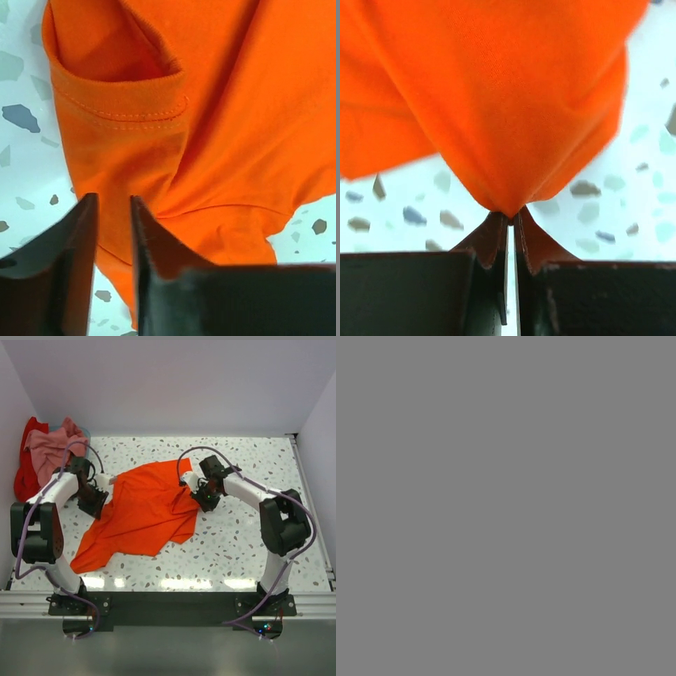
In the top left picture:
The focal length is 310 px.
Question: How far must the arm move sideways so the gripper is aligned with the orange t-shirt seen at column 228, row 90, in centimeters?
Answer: 6.1 centimeters right.

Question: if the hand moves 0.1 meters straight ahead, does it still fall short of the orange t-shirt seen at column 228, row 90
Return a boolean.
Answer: False

